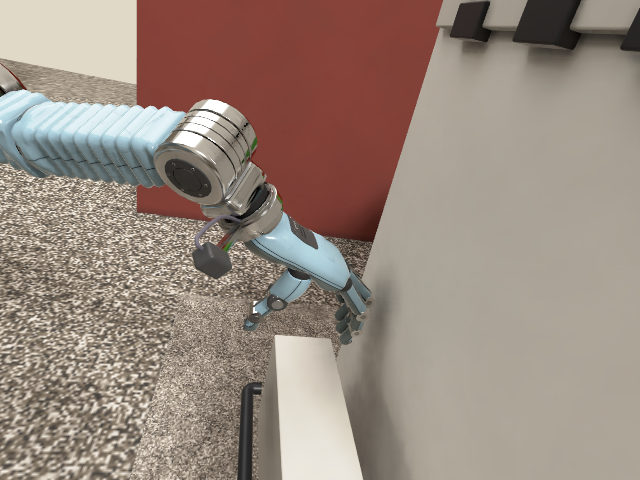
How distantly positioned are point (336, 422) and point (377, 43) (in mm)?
1294

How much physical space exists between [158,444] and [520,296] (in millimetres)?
741

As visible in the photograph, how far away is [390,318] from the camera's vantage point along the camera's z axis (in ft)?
1.563

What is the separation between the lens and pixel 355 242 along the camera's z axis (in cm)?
171.1

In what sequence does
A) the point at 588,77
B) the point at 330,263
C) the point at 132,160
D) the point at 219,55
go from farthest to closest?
the point at 219,55 → the point at 330,263 → the point at 132,160 → the point at 588,77

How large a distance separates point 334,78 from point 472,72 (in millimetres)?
1118

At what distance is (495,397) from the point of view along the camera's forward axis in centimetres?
28.4

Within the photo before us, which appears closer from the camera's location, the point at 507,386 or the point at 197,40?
the point at 507,386

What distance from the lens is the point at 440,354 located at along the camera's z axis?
36.0cm

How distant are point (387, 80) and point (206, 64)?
0.635 meters

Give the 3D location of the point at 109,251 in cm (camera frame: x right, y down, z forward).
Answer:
(-68.0, 3.7, 127.0)

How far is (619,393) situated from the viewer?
198 mm

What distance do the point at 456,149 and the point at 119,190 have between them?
162.9cm

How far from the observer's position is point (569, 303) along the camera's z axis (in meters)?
0.233

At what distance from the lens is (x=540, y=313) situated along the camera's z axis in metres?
0.253

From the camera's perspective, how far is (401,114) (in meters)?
1.492

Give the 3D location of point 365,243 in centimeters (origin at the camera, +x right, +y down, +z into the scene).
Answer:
(19.9, 1.5, 172.4)

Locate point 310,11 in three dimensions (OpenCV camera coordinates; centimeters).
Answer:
(-3.1, -74.9, 128.8)

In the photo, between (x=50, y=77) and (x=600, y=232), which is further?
(x=50, y=77)

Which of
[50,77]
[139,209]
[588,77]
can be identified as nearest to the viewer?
[588,77]

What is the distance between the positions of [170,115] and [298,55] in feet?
3.717

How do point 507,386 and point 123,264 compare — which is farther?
point 123,264

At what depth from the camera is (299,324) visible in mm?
1144
